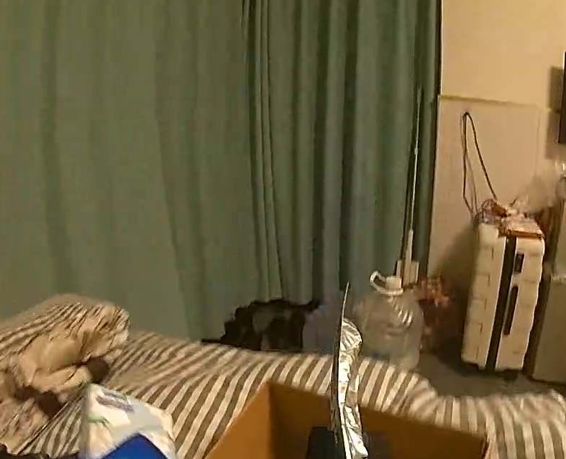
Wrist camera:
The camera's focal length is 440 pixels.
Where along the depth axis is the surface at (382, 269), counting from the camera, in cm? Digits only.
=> 224.3
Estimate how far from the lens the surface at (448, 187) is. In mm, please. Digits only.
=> 1986
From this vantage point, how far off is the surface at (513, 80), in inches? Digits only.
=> 69.0
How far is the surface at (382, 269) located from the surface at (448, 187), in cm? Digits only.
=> 55.2
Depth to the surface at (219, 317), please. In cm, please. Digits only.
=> 211.1
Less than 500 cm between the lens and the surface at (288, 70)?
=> yes
